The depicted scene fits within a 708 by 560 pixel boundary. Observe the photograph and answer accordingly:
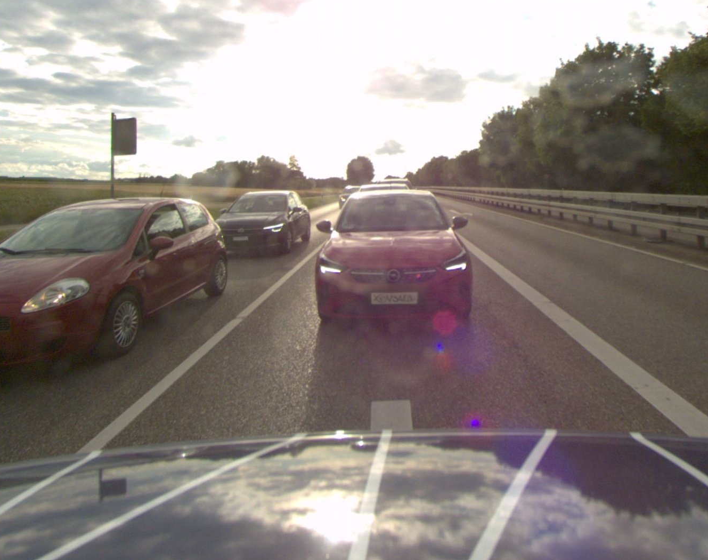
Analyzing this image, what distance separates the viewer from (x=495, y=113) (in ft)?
232

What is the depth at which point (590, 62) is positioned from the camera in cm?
3710

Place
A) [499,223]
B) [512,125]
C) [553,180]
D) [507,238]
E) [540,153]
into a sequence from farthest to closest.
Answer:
[512,125], [553,180], [540,153], [499,223], [507,238]

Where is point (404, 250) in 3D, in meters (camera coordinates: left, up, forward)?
(-0.56, 0.33, 5.39)

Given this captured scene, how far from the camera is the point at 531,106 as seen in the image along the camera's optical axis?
53.7 meters

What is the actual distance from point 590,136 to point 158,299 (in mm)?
37938

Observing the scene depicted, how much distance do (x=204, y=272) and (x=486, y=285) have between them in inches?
168

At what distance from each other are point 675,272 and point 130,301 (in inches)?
324

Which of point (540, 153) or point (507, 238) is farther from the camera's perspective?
point (540, 153)

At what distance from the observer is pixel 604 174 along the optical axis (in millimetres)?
38533

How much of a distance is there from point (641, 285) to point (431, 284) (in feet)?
14.4

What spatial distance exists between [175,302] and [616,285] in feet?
20.6

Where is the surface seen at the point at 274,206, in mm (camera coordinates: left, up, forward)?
(2032, 1913, 12525)

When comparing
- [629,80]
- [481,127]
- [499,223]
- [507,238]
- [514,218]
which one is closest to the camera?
[507,238]

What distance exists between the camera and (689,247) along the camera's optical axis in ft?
34.2

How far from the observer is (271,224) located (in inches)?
436

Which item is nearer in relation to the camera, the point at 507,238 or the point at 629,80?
the point at 507,238

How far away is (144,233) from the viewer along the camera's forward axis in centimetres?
601

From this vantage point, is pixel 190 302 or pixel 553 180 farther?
pixel 553 180

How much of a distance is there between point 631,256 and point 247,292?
7.73 meters

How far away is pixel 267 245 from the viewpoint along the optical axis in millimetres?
10655

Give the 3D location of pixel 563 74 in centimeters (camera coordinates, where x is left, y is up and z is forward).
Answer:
(-1818, 1760, 3847)

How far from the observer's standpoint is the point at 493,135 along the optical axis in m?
68.9
